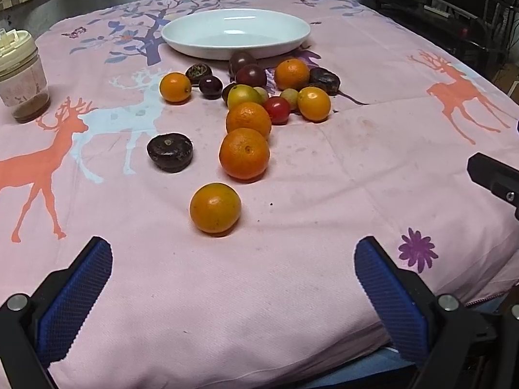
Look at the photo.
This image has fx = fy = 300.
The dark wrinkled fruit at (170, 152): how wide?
I'd put it at 4.1 cm.

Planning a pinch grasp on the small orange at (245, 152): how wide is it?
4.2 cm or so.

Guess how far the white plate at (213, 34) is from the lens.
52.6 cm, roughly.

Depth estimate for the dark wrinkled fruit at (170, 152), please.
Around 26.4 cm.

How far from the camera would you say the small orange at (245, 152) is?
24.3 cm.

